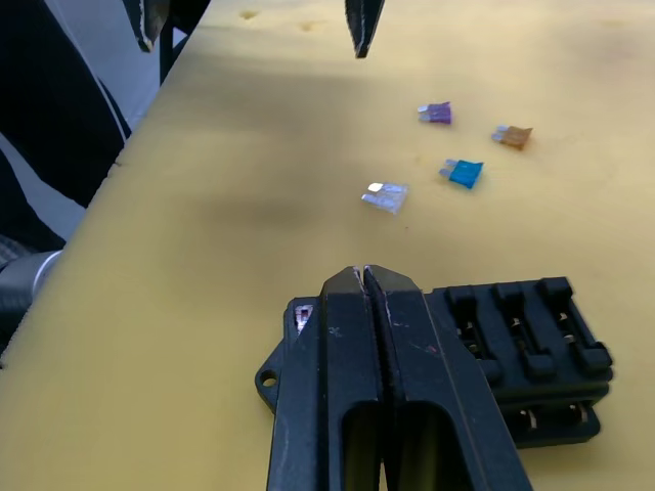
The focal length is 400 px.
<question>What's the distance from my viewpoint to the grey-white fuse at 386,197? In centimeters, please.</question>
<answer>19.3</answer>
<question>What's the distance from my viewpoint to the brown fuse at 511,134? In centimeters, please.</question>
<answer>22.5</answer>
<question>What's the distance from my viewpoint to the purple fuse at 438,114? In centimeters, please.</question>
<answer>23.9</answer>
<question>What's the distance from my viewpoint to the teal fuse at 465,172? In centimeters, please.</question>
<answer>20.1</answer>
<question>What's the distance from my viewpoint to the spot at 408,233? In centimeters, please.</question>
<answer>18.0</answer>
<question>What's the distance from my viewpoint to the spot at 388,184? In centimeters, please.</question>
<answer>20.0</answer>
